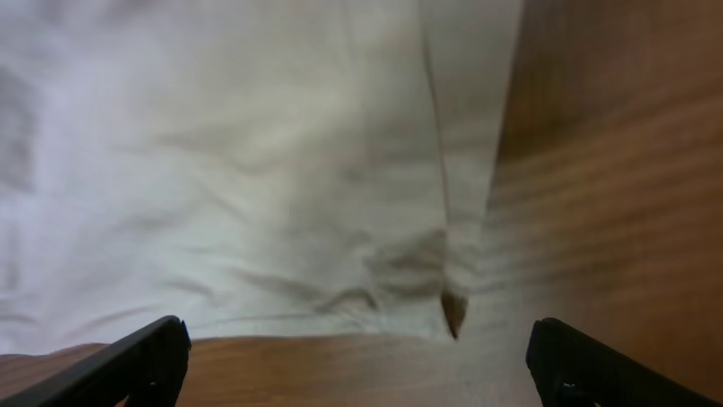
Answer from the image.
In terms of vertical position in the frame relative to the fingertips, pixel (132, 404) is further down.
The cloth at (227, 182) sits 103 millimetres from the gripper's fingertips.
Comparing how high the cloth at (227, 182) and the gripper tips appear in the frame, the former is higher.
